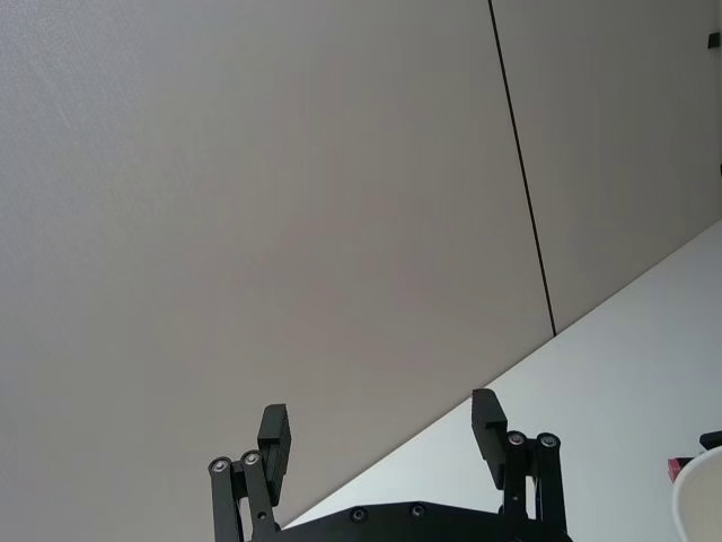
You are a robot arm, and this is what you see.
[request] Depth of the spot at pixel (186, 238) from the viewer, in cm? Use a full sentence.
[reply] The range from the camera to the spot at pixel (186, 238) is 30.3 centimeters.
[request] Guess how far the spot at pixel (446, 277) is from the lens. (Unit: cm) Use a full sentence.
[reply] The depth at the spot at pixel (446, 277) is 42.3 centimeters.
[request] what is the distance from camera to the spot at pixel (617, 318) minus the distance to the spot at pixel (123, 489)
(Unit: cm) Use a full sentence.
[reply] The spot at pixel (617, 318) is farther from the camera than the spot at pixel (123, 489) by 19.7 centimeters.
